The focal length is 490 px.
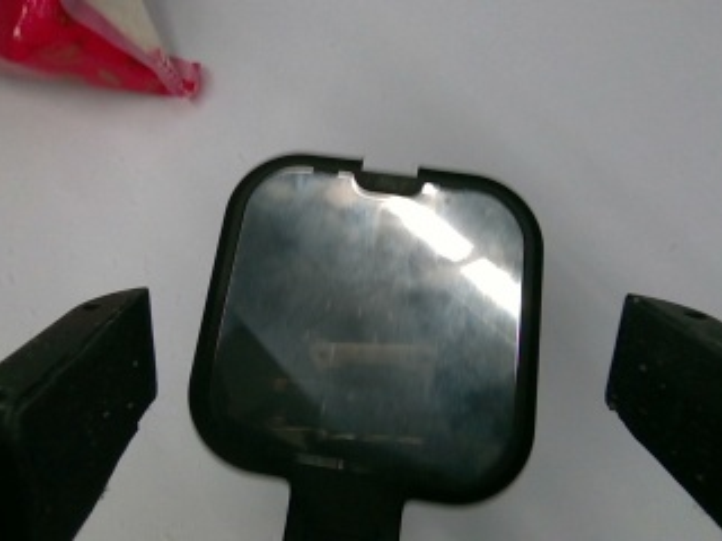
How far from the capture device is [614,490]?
185 mm

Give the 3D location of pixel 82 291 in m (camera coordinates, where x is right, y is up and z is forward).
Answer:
(-0.115, -0.009, 0.195)

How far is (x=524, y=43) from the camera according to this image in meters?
0.233

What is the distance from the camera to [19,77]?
21.9 cm

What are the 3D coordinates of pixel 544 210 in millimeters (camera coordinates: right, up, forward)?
(77, 25, 212)

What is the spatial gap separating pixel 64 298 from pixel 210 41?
5.34 inches

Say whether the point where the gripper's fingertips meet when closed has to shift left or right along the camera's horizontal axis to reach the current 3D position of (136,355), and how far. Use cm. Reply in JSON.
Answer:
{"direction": "left", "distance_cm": 4.1}

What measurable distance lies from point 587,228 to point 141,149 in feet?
0.641

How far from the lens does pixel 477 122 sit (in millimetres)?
222

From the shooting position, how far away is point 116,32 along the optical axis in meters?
0.185

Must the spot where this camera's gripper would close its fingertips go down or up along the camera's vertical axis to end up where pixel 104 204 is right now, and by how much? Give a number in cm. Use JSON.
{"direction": "up", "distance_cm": 3.5}

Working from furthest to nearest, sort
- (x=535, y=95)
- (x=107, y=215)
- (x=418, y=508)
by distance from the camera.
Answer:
(x=535, y=95) > (x=107, y=215) > (x=418, y=508)

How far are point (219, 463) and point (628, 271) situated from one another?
17.9 centimetres

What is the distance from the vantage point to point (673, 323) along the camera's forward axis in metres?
0.080

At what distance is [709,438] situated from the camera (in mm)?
73

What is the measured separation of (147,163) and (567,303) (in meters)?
0.187

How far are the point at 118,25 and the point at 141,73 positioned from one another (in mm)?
19

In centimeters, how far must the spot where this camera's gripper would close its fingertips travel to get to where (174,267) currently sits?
11.7

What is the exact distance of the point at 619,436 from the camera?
0.190m

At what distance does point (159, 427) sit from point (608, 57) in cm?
25.3

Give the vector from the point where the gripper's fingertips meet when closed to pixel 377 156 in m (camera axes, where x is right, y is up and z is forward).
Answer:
(0.005, 0.057, 0.104)

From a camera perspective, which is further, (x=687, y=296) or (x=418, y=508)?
(x=687, y=296)

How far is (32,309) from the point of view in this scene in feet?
0.631

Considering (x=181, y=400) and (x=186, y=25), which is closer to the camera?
(x=181, y=400)

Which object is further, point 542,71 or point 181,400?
point 542,71

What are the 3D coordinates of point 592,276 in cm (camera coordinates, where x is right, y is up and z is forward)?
(9.4, -0.2, 20.5)

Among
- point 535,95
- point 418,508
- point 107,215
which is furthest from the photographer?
point 535,95
